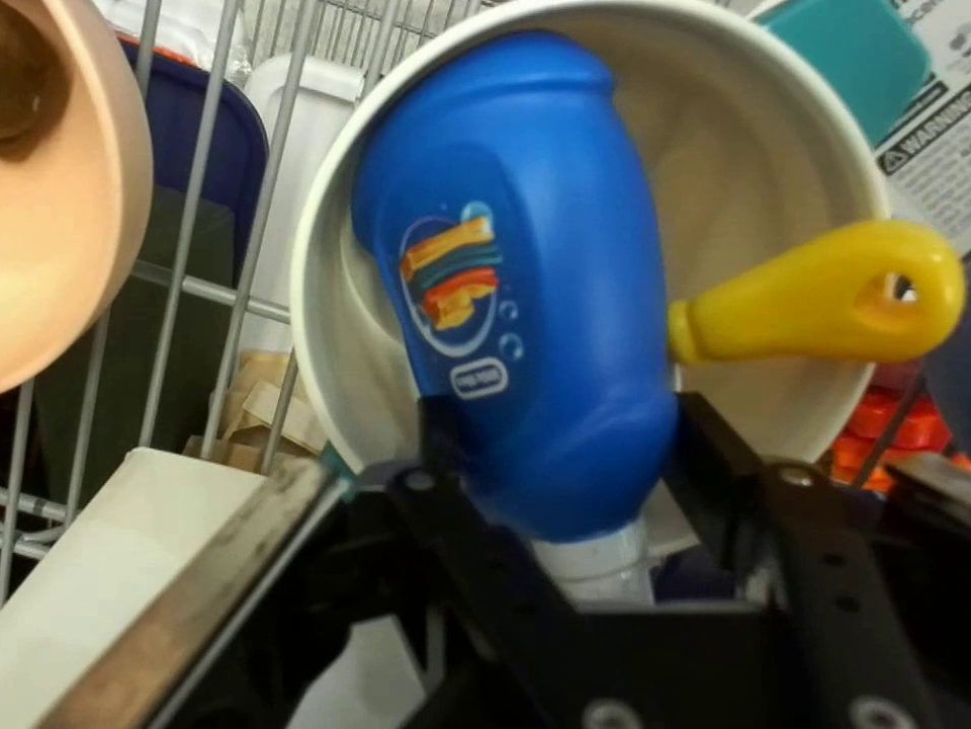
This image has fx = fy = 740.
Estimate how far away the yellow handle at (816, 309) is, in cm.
15.2
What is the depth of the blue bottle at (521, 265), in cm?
14.9
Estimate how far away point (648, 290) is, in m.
0.152
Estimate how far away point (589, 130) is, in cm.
14.7
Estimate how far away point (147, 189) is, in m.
0.179
